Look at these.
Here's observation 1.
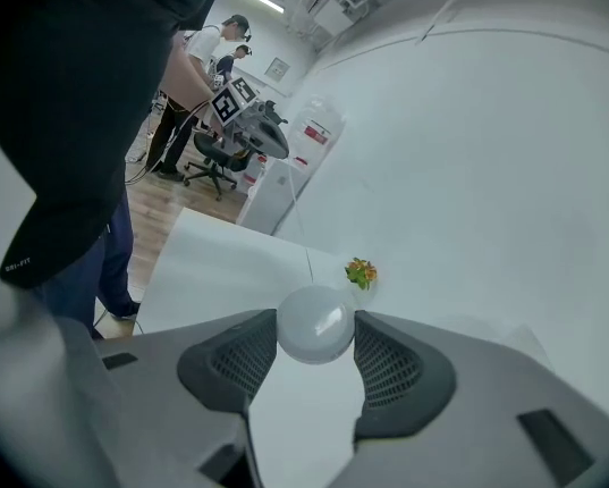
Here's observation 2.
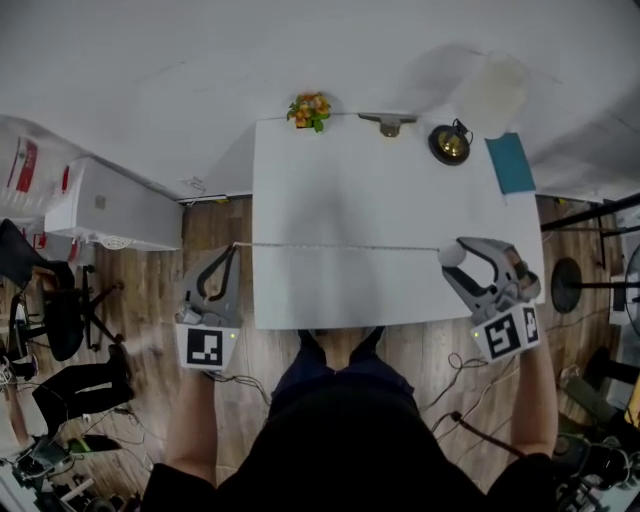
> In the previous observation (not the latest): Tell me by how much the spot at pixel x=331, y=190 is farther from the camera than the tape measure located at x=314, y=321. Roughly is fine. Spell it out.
Eighty-four centimetres
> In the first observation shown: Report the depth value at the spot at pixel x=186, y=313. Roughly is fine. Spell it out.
Twenty-nine centimetres
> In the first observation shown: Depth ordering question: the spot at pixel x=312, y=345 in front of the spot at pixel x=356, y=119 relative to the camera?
Yes
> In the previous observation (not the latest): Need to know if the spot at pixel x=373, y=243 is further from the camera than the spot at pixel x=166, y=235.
No
